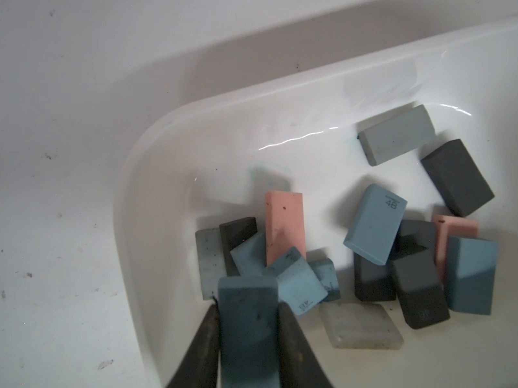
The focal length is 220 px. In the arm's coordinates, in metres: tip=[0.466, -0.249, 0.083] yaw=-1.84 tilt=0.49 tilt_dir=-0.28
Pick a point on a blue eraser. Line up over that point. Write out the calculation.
Blue eraser: pixel (247, 336)
Going straight down, the gripper lands at: (246, 312)
Gap right in the picture ≈ 0.000 m
Gap up in the picture ≈ -0.001 m
Picture right, in the arm's axes = (cos(yaw), sin(yaw)) = (cos(-1.84), sin(-1.84)) = (-0.266, -0.964)
Picture up, in the arm's axes = (-sin(yaw), cos(yaw)) = (0.964, -0.266)
Move = gap right × picture right + gap up × picture up = 0.000 × (-0.266, -0.964) + (-0.001) × (0.964, -0.266) = (-0.001, 0.000) m
Target = tip + move = (0.466, -0.249) + (-0.001, 0.000) = (0.465, -0.249) m
Distance to move = √((-0.001)² + 0.000²) = 0.001 m
Lined up before moving (within 0.02 m)? 0.001 < 0.02, so yes
